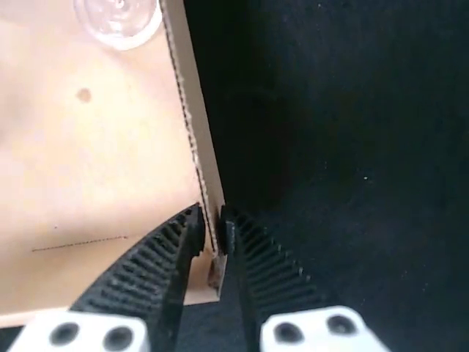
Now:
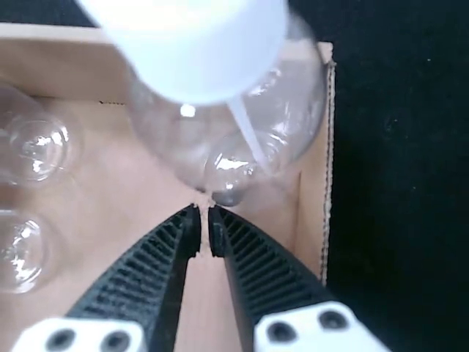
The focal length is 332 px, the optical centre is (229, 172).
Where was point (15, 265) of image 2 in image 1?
out of view
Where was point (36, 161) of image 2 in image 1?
out of view
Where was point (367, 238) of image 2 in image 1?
[268, 69]
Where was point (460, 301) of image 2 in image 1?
[359, 113]
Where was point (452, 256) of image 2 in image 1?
[351, 71]
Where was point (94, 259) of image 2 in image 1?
[15, 139]
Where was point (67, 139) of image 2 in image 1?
out of view
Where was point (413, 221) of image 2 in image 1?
[312, 41]
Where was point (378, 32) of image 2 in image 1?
out of view
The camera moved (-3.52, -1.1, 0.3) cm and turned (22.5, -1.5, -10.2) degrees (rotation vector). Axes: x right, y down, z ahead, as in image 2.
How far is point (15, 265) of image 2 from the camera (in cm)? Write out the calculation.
Same point in image 1: out of view, so can't triangulate
Depth ≈ 15.6 cm
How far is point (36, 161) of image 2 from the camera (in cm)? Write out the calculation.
Same point in image 1: out of view, so can't triangulate
Depth ≈ 16.4 cm
